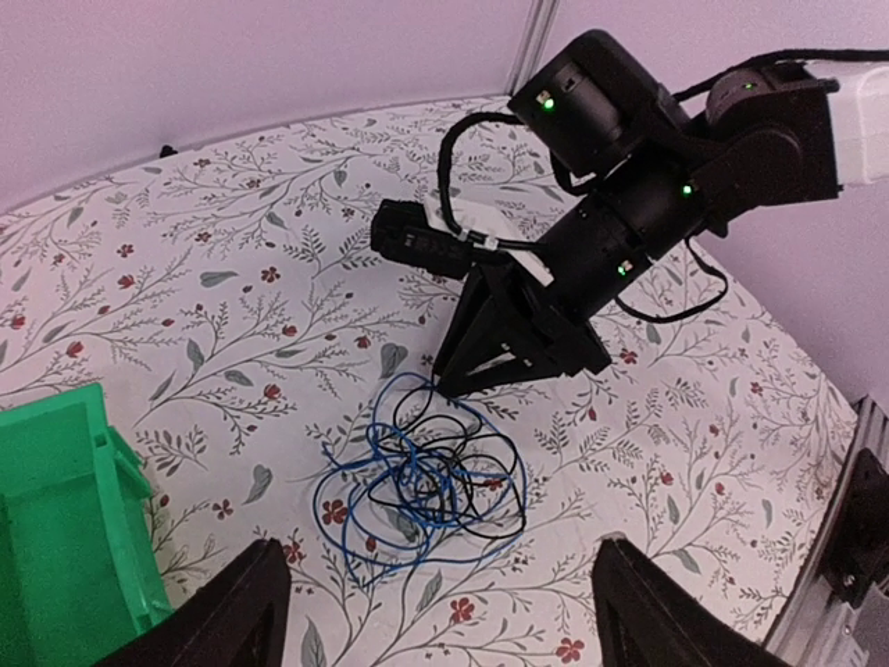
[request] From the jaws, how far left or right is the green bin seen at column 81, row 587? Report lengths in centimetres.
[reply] left 20.9 centimetres
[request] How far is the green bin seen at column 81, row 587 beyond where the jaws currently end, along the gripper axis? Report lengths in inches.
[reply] 1.8 inches
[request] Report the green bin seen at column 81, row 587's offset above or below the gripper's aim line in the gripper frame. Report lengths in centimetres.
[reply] down 13.1 centimetres
